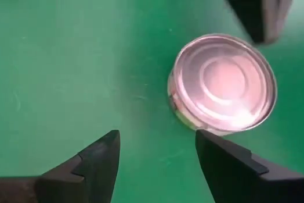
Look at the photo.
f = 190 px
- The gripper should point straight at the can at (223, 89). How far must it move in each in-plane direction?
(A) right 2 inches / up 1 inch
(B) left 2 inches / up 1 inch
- A
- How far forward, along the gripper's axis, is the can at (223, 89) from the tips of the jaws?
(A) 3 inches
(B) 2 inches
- B
